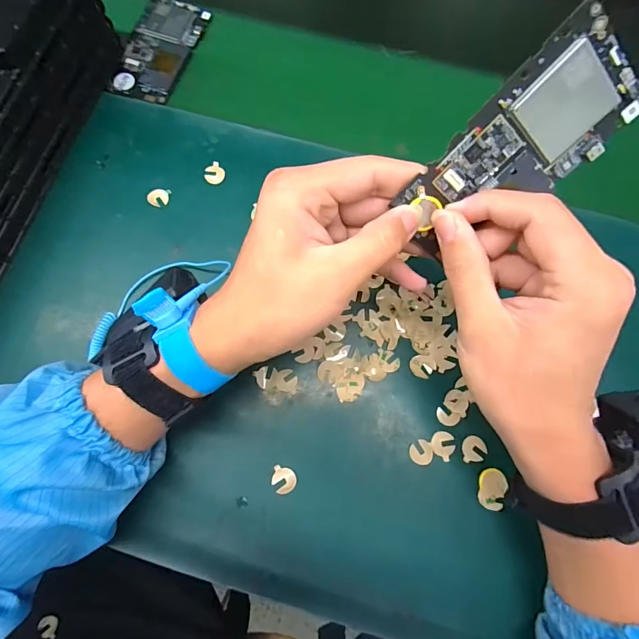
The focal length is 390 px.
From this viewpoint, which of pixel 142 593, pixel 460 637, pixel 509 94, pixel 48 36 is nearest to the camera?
pixel 509 94

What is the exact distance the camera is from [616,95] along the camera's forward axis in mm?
195

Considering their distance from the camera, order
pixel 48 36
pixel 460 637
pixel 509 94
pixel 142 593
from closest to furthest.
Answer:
pixel 509 94
pixel 460 637
pixel 48 36
pixel 142 593

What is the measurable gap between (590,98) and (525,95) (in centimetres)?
3.3

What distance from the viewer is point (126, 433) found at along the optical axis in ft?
0.766

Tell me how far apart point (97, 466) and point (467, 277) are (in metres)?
0.228

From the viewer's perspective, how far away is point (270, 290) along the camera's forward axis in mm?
198

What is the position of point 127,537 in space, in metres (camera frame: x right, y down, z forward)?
(-0.131, 0.148, 0.269)

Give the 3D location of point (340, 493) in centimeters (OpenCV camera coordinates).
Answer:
(1.5, 12.7, 29.0)

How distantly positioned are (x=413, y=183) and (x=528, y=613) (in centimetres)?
29.1

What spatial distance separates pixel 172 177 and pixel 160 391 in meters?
0.212

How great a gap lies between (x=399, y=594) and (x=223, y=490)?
0.465 ft

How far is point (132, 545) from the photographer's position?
0.270m

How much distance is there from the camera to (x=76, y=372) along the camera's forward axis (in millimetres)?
251

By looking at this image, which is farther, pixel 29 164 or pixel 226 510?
pixel 29 164

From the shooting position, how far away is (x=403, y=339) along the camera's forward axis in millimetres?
316

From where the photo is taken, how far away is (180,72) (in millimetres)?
385

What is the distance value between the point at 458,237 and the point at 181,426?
22.9 centimetres

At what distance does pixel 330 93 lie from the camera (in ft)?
1.270

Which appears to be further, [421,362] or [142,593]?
[142,593]

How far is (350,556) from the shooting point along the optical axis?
277mm

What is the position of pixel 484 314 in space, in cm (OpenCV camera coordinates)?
(8.4, -0.2, 20.3)

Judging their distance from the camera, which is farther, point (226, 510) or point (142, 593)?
point (142, 593)
